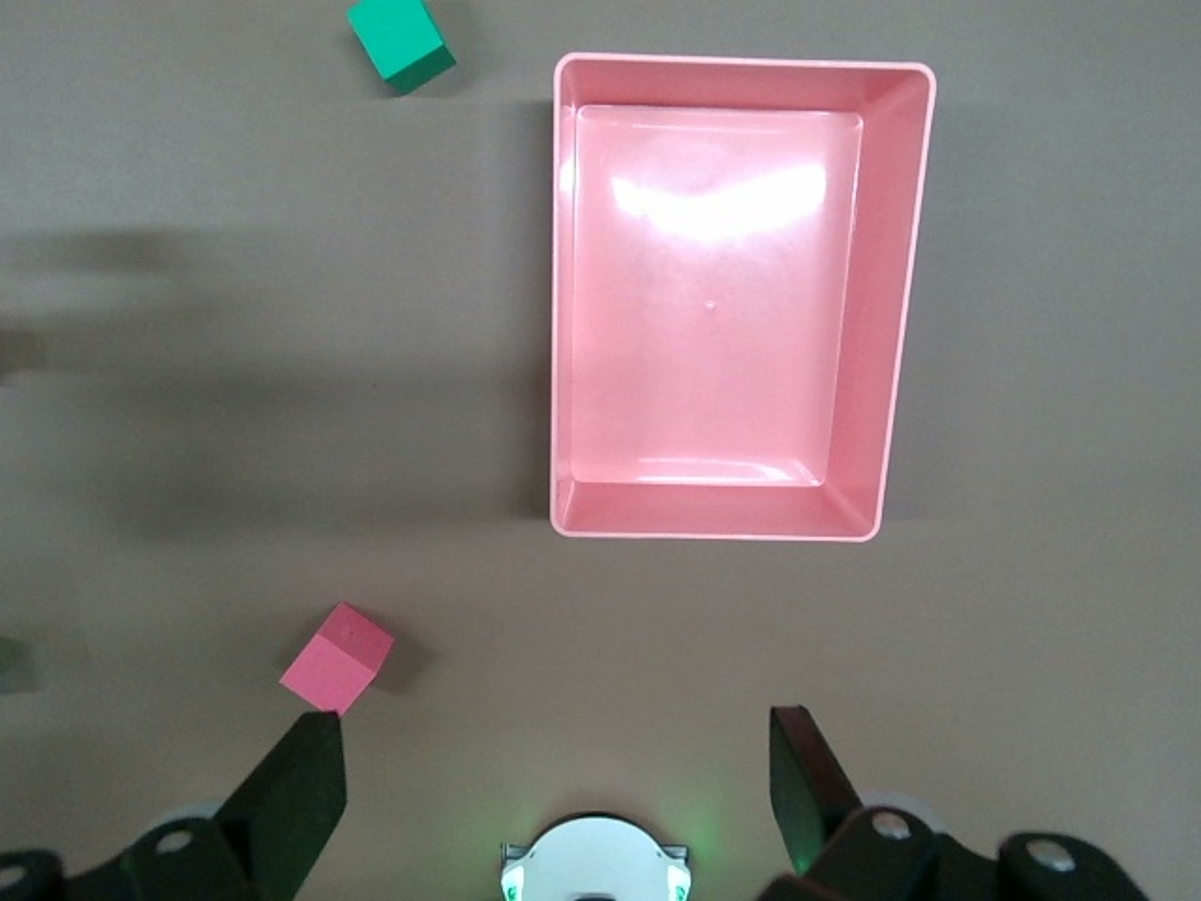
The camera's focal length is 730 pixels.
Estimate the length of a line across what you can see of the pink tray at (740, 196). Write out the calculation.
Actual size ≈ 32.4 cm
Opposite edges: (737, 538), (745, 61)
Size in pixels = √((745 − 737)² + (538 − 61)²) = 477 px
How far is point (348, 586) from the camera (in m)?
0.65
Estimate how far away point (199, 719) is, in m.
0.69
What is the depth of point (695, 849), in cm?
72.9
